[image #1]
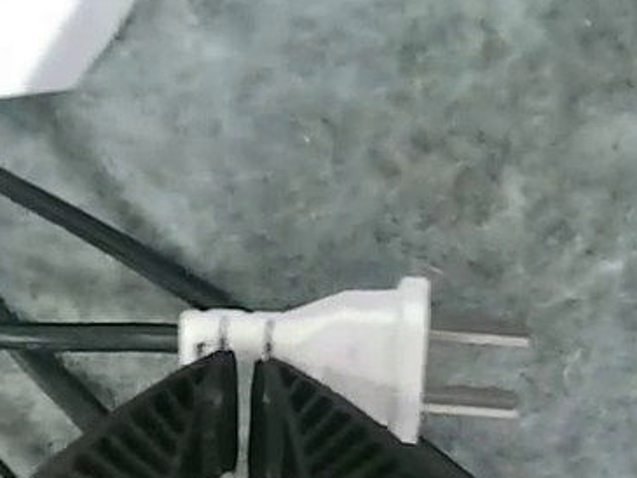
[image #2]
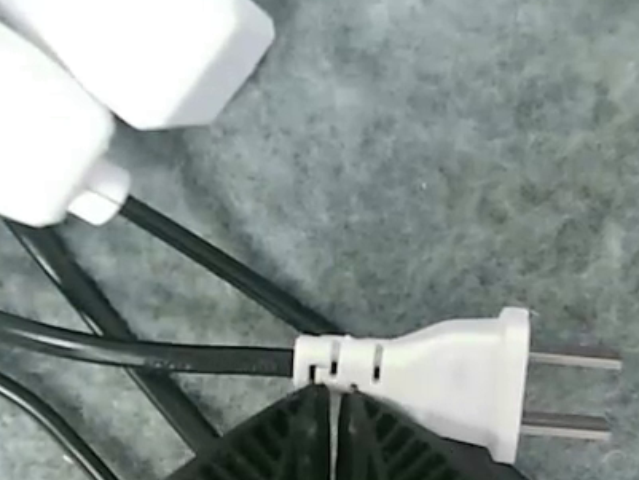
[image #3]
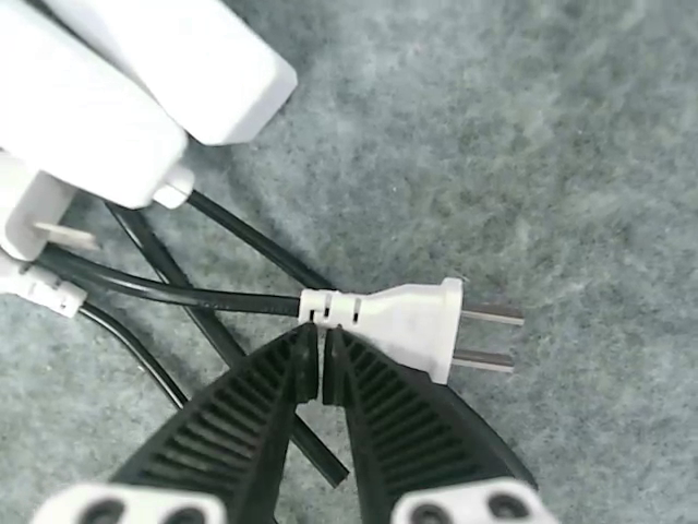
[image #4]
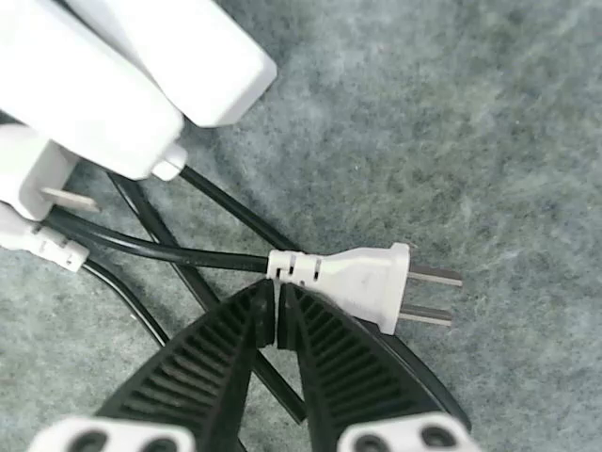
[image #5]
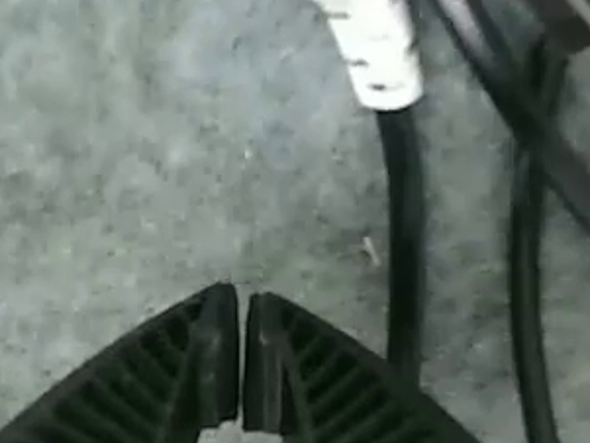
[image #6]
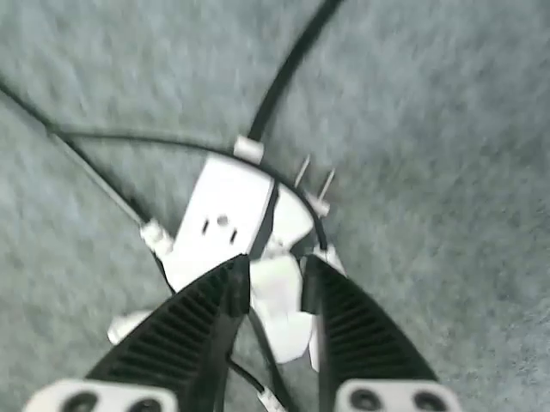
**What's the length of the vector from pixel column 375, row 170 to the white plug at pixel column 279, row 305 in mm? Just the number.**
74

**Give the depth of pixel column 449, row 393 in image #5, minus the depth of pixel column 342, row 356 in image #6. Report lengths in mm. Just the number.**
52

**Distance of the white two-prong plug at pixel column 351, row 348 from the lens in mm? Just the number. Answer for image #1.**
118

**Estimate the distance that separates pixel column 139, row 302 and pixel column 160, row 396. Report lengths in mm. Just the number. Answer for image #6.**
134

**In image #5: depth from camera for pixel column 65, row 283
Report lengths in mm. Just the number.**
129

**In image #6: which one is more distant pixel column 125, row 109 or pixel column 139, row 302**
pixel column 139, row 302

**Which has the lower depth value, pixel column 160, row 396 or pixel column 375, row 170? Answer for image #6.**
pixel column 160, row 396

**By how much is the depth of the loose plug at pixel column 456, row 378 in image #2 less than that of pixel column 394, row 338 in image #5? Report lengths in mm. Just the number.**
20

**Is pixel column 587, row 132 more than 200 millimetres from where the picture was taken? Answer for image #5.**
no

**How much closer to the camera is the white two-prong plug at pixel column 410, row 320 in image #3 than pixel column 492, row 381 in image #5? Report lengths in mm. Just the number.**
21

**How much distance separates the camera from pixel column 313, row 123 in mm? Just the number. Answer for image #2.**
122

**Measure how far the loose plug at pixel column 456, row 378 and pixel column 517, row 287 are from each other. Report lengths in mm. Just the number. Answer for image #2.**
22

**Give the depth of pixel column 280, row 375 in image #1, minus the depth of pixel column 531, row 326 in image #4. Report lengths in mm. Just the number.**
-22

